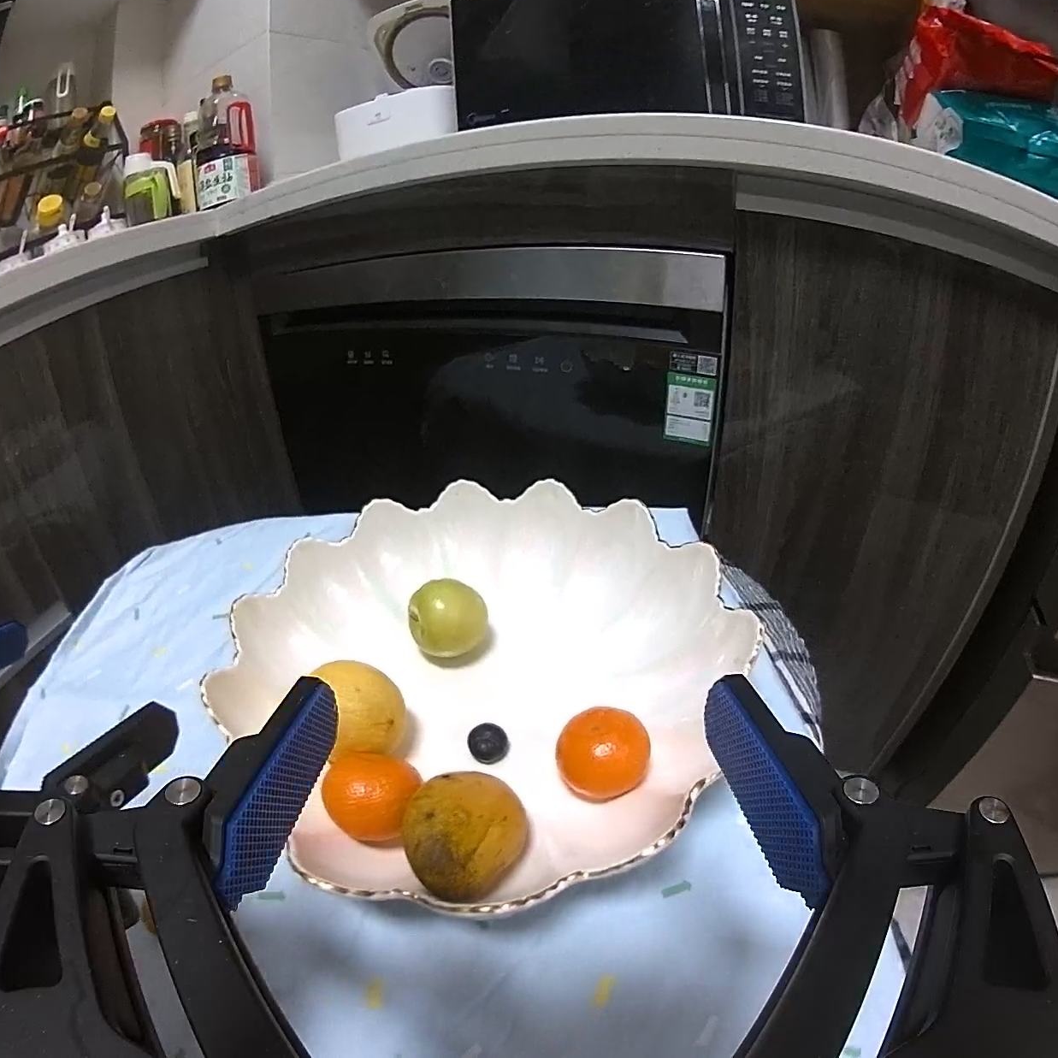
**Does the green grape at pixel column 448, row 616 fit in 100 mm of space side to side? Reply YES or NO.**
YES

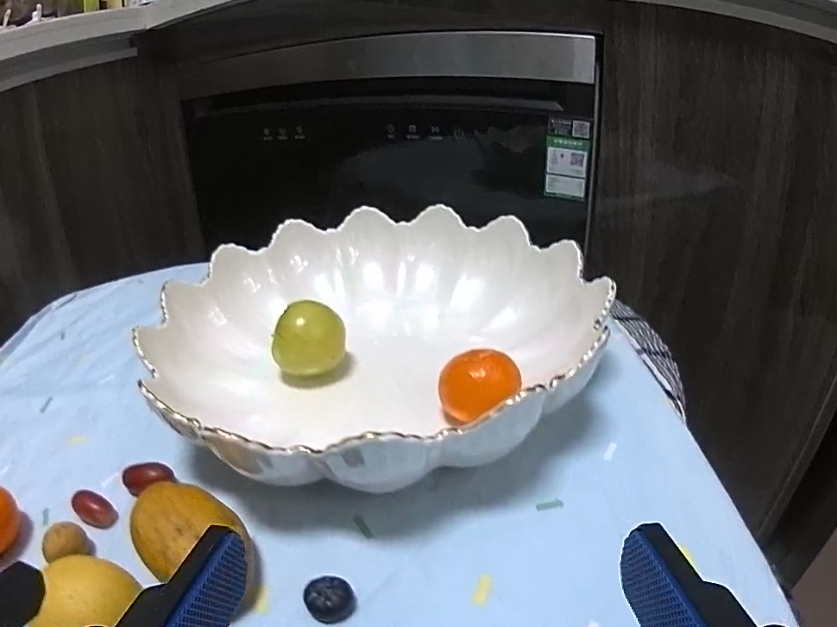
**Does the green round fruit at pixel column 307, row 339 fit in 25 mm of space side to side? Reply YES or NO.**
NO

